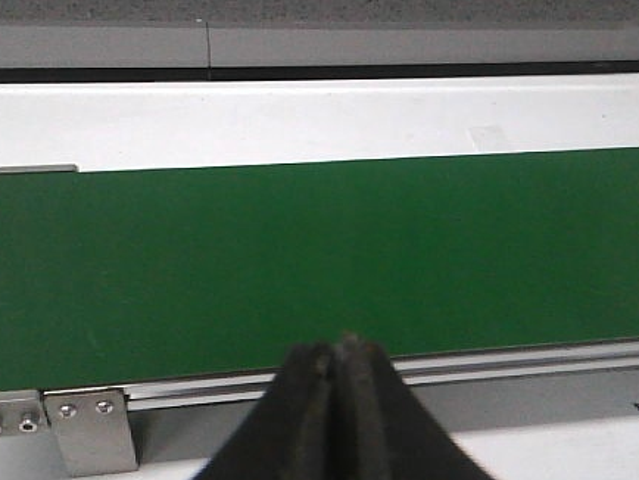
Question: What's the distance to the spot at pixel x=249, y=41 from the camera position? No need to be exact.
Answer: 61 cm or so.

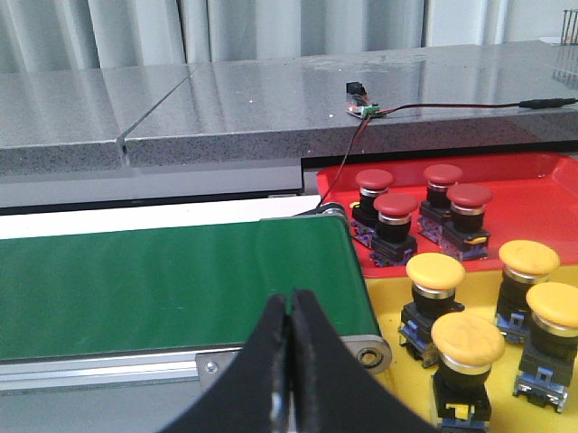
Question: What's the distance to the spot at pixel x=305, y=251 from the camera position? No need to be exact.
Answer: 34 cm or so.

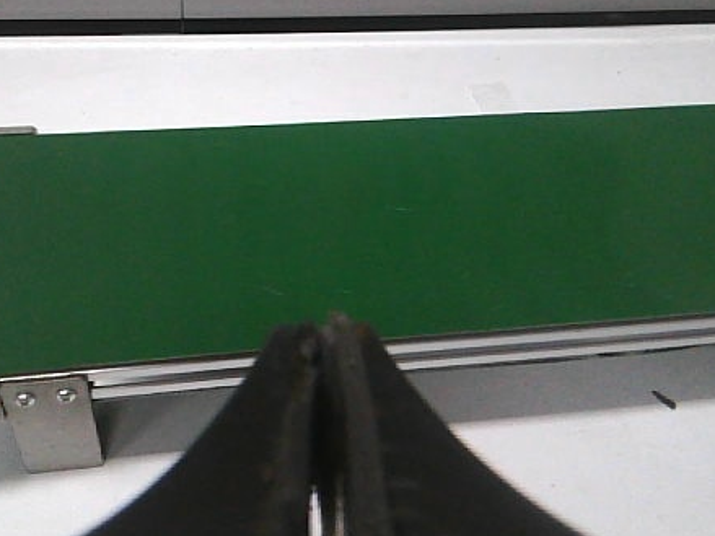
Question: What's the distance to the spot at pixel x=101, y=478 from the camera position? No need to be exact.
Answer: 37 cm or so.

